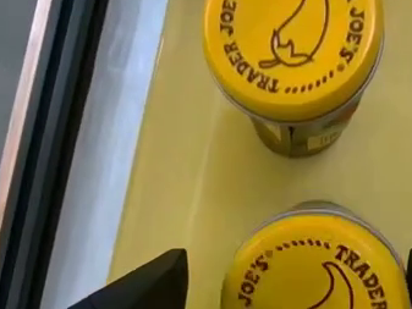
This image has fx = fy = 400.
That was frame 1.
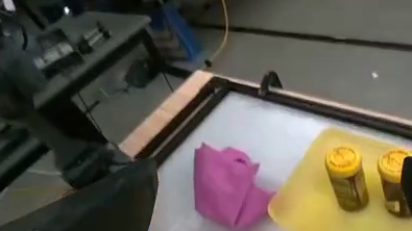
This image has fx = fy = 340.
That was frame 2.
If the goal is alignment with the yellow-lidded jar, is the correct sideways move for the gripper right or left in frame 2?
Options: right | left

right

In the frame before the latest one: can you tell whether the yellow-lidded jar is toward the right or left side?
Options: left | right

right

